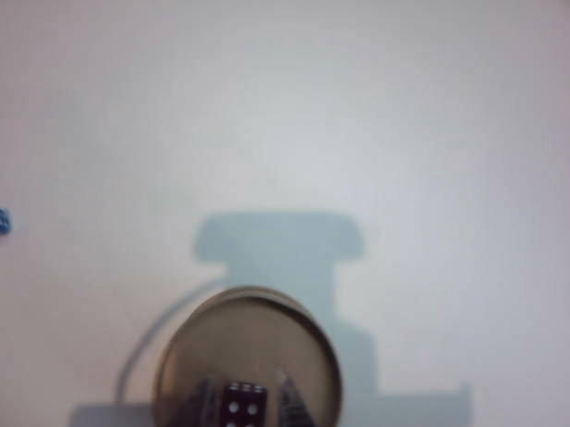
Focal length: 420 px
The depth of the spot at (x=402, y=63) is twenty-six centimetres.
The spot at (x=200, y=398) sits nine centimetres from the camera.
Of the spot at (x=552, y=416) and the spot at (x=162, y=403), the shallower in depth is the spot at (x=162, y=403).
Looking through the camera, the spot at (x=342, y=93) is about twenty-five centimetres away.
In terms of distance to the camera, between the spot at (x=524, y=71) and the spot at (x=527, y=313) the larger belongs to the spot at (x=524, y=71).
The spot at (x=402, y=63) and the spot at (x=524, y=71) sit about eight centimetres from each other.
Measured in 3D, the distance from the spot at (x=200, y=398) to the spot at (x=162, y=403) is four centimetres.
